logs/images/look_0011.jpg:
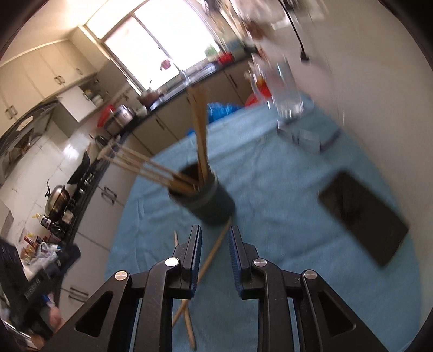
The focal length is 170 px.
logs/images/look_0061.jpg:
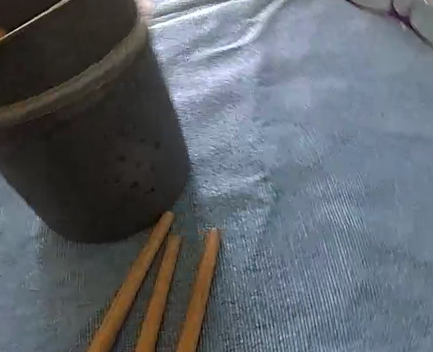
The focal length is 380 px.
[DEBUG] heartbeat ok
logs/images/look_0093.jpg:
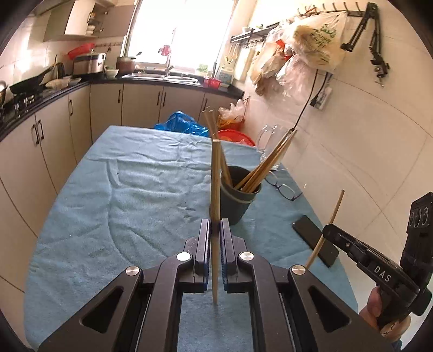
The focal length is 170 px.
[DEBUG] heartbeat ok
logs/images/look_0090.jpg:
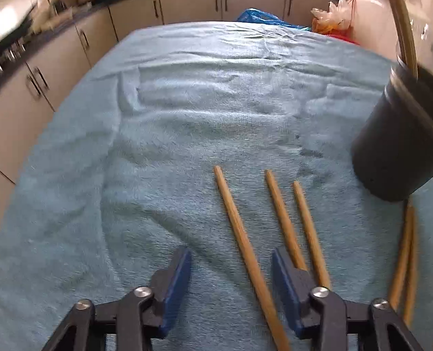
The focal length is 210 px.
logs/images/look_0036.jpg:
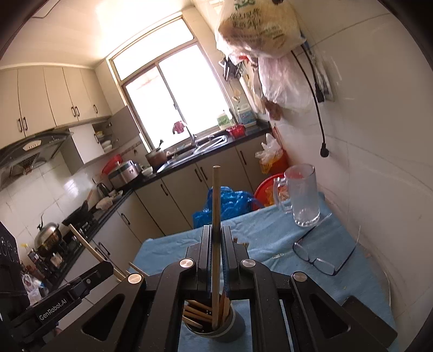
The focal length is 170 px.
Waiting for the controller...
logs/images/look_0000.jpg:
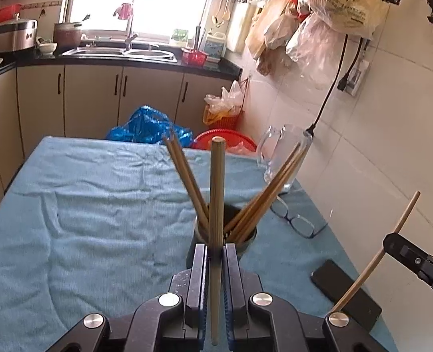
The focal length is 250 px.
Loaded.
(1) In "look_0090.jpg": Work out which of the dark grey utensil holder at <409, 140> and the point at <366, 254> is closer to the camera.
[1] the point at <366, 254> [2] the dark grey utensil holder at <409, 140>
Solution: 2
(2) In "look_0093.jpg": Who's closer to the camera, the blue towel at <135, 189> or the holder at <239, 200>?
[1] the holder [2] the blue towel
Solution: 1
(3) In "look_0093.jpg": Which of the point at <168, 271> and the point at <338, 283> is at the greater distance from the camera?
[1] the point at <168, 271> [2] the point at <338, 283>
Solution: 2
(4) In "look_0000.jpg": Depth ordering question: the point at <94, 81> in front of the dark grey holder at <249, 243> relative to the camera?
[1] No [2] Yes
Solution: 1
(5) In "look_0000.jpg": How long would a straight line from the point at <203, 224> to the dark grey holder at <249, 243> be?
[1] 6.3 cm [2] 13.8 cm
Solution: 1
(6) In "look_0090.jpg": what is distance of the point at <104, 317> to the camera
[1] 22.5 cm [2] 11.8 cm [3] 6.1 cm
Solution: 3
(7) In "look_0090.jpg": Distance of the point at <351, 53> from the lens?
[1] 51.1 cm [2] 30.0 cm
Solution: 2
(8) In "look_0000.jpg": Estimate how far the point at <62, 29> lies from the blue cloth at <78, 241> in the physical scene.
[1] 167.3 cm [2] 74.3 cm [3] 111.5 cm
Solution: 1
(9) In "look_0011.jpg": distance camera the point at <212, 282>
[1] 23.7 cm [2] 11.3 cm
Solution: 1
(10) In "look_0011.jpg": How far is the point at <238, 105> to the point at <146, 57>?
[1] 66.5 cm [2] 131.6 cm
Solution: 2
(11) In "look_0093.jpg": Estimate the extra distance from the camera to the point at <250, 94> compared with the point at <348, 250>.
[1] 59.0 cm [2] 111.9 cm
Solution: 2
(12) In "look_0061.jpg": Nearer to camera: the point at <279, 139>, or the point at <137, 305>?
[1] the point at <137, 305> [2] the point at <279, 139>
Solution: 1
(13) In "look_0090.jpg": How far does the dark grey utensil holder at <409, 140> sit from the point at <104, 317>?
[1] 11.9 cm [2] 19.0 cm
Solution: 2
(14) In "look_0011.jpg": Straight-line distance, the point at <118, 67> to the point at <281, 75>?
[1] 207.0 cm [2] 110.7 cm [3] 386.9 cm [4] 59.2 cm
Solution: 1
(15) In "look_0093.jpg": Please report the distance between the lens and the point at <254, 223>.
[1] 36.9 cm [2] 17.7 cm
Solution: 1
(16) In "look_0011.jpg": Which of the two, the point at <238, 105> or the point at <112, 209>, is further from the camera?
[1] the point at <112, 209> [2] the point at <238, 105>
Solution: 2
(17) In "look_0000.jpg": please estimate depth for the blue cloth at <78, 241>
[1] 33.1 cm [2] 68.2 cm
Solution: 1
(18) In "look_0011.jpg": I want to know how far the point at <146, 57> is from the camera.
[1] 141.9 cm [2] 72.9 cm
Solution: 1
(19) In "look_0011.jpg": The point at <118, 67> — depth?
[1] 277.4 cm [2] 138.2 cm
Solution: 2
